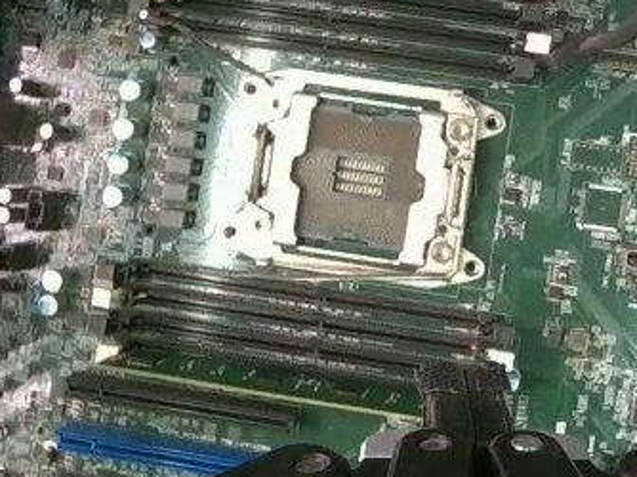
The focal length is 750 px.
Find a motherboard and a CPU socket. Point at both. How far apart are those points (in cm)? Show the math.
Motherboard: pixel (304, 168), depth ≈ 29.0 cm
CPU socket: pixel (359, 193), depth ≈ 28.9 cm
Difference across the image ≈ 2.3 cm
Depth difference = 29.0 − 28.9 = 0.1 cm
Total distance = √(difference across the image² + depth difference²) = √(2.3² + 0.1²) = 2.3 cm
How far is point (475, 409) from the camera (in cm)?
13.4
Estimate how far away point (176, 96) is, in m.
0.292
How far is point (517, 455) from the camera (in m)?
0.109
